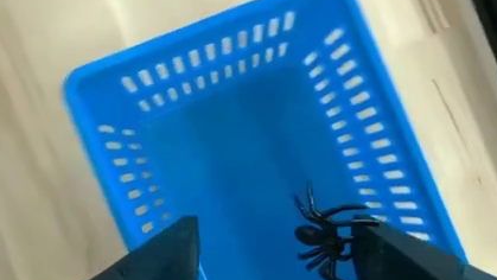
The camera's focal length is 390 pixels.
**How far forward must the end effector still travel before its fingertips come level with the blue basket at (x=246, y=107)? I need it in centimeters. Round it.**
10

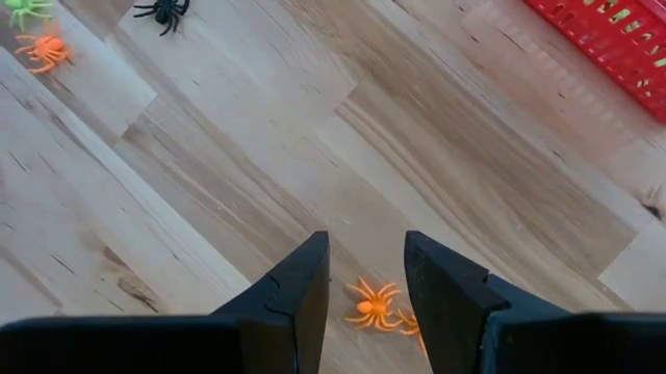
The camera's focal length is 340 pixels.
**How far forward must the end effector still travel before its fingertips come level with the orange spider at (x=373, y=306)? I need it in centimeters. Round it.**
6

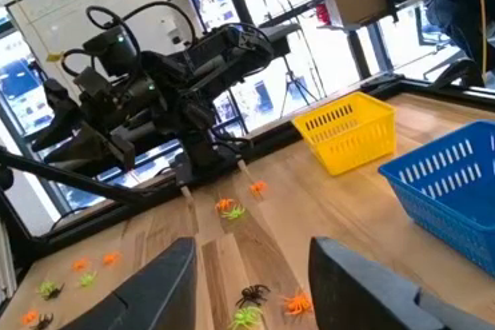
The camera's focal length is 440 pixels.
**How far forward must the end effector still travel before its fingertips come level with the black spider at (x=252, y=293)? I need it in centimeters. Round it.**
26

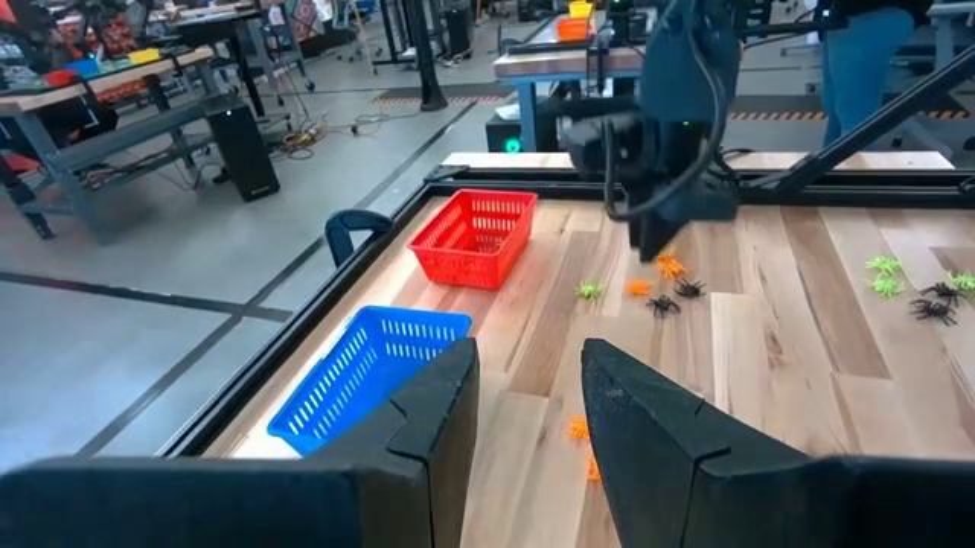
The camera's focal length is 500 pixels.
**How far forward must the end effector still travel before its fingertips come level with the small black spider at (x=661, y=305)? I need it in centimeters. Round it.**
37

